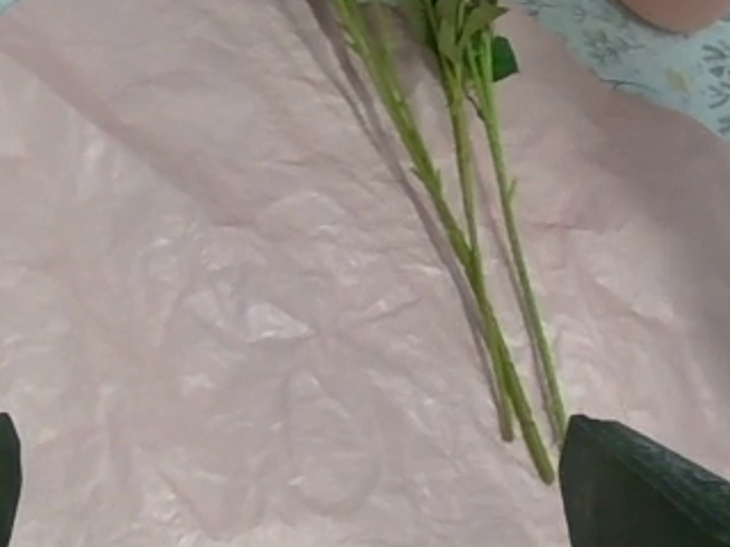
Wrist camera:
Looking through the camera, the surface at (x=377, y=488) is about 45.7 cm away.
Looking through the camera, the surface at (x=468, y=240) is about 52.4 cm away.
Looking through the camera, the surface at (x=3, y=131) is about 44.5 cm away.
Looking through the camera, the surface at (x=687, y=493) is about 10.7 cm away.
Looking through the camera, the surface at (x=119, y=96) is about 48.1 cm away.
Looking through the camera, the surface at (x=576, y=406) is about 52.8 cm away.
